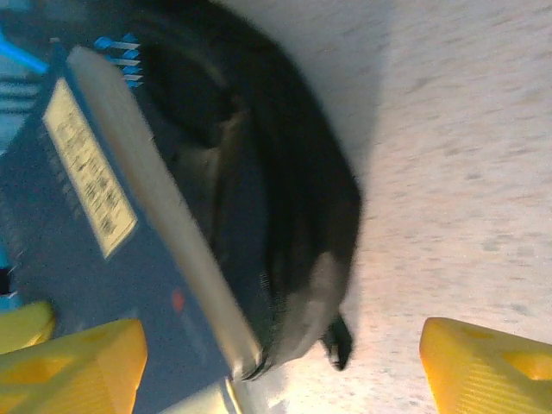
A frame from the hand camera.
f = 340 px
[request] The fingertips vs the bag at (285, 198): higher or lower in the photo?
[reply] lower
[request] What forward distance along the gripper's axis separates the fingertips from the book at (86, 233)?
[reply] roughly 8.0 centimeters
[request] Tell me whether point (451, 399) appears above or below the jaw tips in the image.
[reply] below
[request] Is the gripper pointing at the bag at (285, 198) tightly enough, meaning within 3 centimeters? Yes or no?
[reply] yes
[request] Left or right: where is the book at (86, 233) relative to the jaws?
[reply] left
